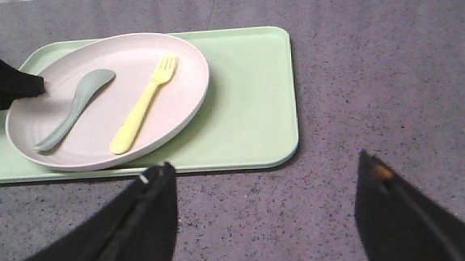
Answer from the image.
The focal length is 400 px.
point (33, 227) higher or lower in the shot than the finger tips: Lower
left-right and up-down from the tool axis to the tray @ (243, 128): Left: 1.8 cm, down: 12.7 cm
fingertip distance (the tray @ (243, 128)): 31.4 cm
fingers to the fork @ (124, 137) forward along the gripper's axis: 28.5 cm
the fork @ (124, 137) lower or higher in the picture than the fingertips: Higher
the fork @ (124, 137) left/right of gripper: Left
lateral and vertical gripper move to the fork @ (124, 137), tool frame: Left: 14.7 cm, down: 13.8 cm
